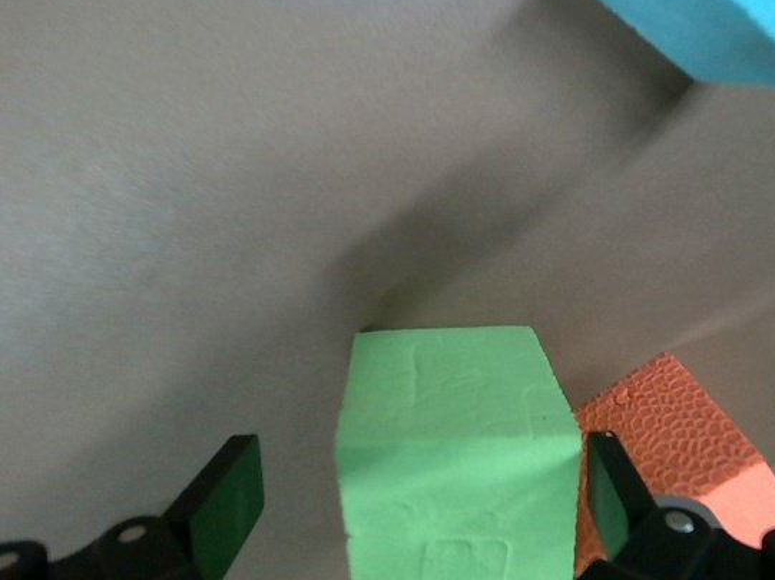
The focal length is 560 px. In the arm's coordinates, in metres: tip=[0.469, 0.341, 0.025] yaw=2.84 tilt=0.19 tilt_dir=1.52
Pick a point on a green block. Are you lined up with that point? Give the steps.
Green block: at (456, 447)
Where the gripper would land: (425, 440)
Offset right in the picture: about 0.008 m
Offset up in the picture: about 0.022 m
Picture right, in the arm's axes = (cos(yaw), sin(yaw)) = (cos(2.84), sin(2.84)) = (-0.955, 0.297)
Picture up, in the arm's axes = (-sin(yaw), cos(yaw)) = (-0.297, -0.955)
Move = offset right * picture right + offset up * picture up = 0.008 * (-0.955, 0.297) + 0.022 * (-0.297, -0.955) = (-0.014, -0.019) m
Target = tip + move = (0.469, 0.341) + (-0.014, -0.019) = (0.455, 0.322) m
Distance to move = sqrt((-0.014)^2 + (-0.019)^2) = 0.024 m
Lined up (within 0.02 m)? 0.024 >= 0.02, so no
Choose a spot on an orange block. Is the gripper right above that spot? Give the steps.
Orange block: at (685, 447)
Where the gripper would land: (425, 440)
Offset right in the picture: about 0.077 m
Offset up in the picture: about -0.003 m
Picture right, in the arm's axes = (cos(yaw), sin(yaw)) = (cos(2.84), sin(2.84)) = (-0.955, 0.297)
Picture up, in the arm's axes = (-sin(yaw), cos(yaw)) = (-0.297, -0.955)
Move = offset right * picture right + offset up * picture up = 0.077 * (-0.955, 0.297) + (-0.003) * (-0.297, -0.955) = (-0.073, 0.026) m
Target = tip + move = (0.469, 0.341) + (-0.073, 0.026) = (0.396, 0.367) m
Distance to move = sqrt((-0.073)^2 + 0.026^2) = 0.077 m
Lined up (within 0.02 m)? 0.077 >= 0.02, so no
